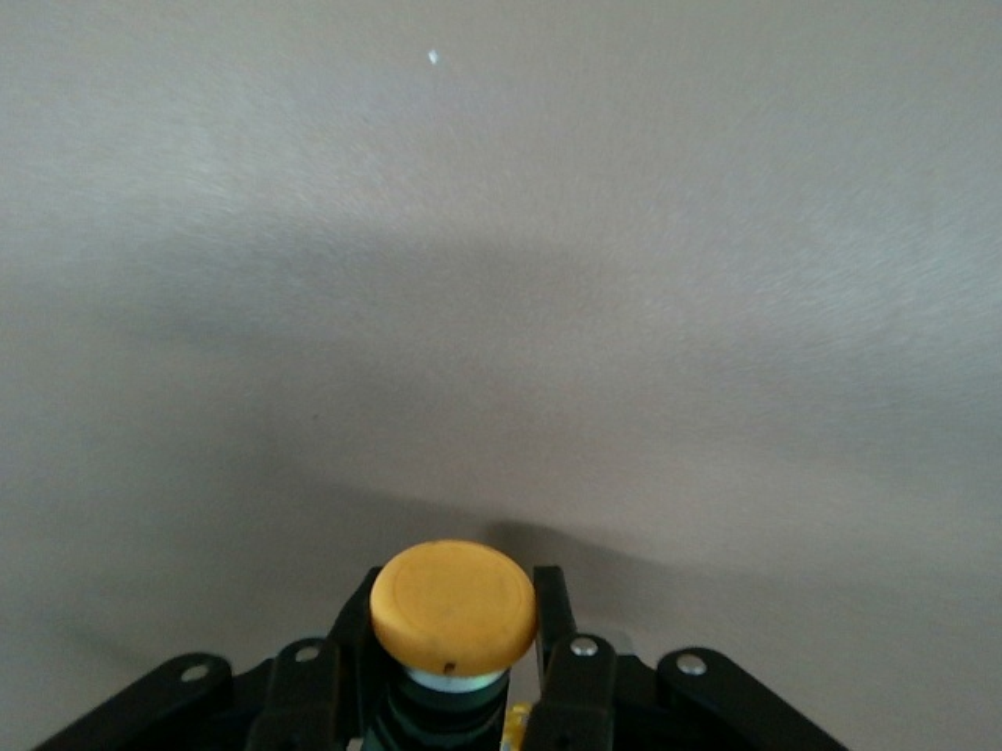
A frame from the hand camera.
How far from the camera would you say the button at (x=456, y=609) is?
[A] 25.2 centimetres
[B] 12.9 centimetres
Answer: B
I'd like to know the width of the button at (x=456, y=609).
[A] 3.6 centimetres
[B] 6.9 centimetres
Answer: A
